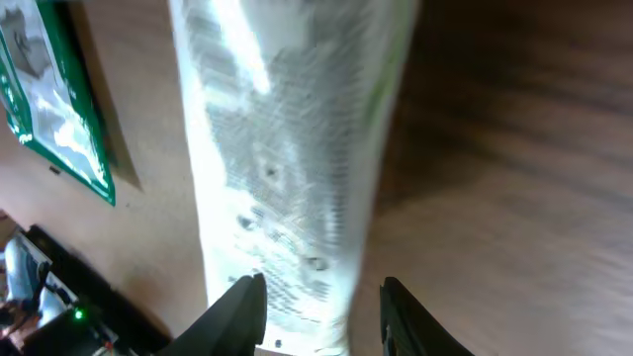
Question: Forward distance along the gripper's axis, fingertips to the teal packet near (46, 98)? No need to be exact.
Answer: Approximately 12 centimetres.

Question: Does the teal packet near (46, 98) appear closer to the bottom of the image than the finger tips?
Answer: No.

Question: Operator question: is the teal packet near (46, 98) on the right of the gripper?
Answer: no

